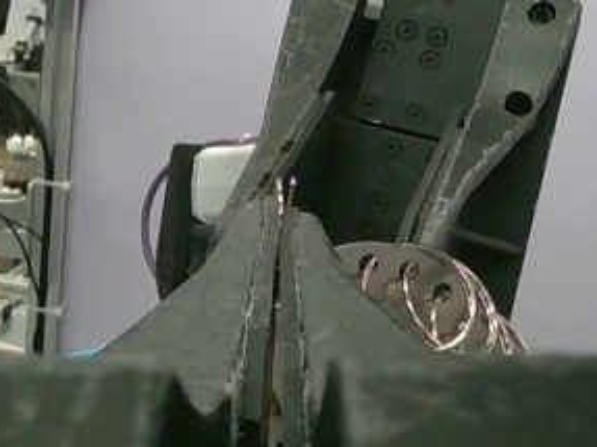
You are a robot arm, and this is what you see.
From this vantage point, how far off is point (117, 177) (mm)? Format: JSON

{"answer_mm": 805}

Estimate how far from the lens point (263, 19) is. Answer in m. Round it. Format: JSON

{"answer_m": 0.76}

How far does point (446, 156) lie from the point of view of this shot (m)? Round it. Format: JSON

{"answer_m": 0.21}

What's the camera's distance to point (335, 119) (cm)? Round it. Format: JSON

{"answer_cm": 25}

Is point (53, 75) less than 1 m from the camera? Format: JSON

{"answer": true}

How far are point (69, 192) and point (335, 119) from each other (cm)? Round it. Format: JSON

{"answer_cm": 60}

